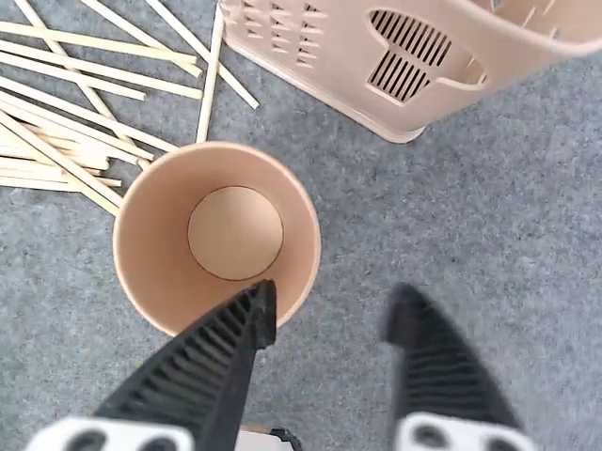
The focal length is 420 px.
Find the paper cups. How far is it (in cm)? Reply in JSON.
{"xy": [227, 236], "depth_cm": 25.6}
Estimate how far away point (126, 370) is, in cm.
26.4
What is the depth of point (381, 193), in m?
0.27
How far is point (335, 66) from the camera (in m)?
0.21
